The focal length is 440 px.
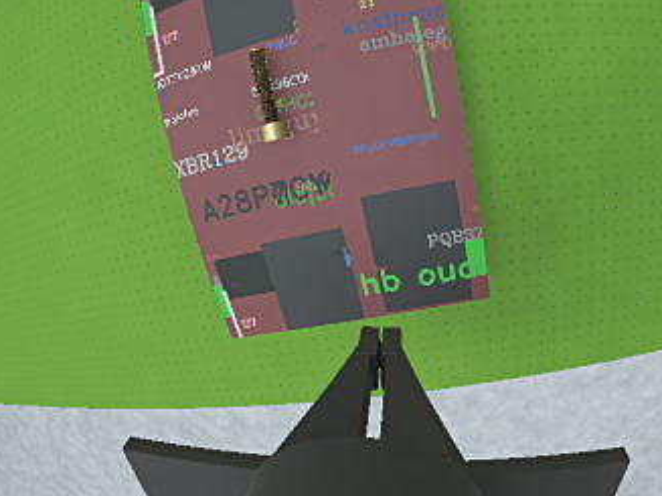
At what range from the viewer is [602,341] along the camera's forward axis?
0.793ft

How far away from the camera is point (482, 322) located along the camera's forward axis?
252 millimetres

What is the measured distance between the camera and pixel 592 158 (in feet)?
0.684

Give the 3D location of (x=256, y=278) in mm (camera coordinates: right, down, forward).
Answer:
(-40, 16, 232)

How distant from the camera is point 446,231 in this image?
0.676 feet

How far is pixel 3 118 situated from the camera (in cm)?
26.5

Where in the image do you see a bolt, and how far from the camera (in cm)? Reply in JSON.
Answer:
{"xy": [266, 98], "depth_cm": 19.1}

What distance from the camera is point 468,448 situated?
1.215 meters

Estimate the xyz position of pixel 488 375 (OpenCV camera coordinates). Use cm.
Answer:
(10.2, 8.3, 26.3)

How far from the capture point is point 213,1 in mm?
189

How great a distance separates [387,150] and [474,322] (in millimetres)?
122

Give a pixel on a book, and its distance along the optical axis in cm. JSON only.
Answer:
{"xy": [345, 106], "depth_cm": 19.5}

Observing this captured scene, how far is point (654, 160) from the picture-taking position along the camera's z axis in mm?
200

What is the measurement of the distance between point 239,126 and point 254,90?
0.019 m

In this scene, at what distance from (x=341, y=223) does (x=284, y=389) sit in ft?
0.460
